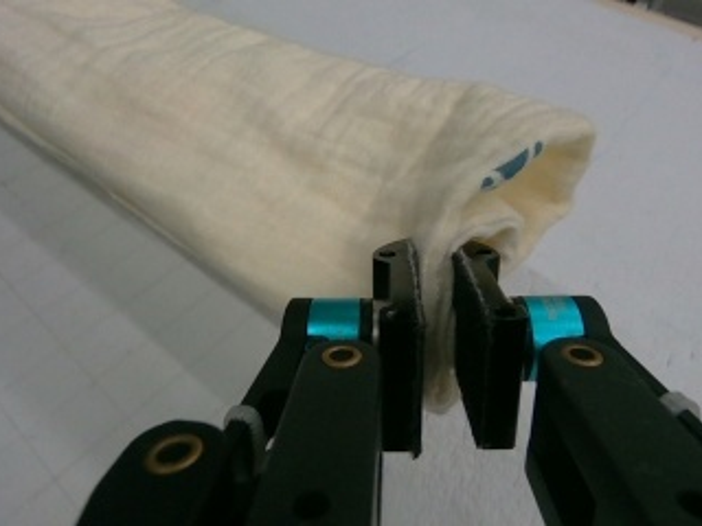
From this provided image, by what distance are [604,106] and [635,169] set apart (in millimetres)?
56

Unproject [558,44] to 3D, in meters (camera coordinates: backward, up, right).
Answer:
(-0.309, 0.146, 0.139)

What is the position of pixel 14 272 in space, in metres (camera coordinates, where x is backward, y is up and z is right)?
(-0.193, -0.004, -0.131)

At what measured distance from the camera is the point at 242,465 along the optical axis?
0.194ft

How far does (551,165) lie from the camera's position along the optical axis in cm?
11.6

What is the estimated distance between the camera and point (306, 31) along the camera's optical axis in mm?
314

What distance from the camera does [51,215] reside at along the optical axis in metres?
0.212

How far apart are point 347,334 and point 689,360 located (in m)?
0.154

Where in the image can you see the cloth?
(279,187)

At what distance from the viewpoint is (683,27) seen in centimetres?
33.8

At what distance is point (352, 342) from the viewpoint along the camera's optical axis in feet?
0.240

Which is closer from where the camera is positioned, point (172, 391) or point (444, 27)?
point (172, 391)

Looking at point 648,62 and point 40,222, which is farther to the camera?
point 648,62

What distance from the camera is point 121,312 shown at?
0.181 metres

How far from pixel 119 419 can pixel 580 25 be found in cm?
36.5

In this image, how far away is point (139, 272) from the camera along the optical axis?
0.632ft

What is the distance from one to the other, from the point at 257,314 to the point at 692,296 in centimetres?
17.3

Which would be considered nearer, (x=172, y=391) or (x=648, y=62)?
(x=172, y=391)
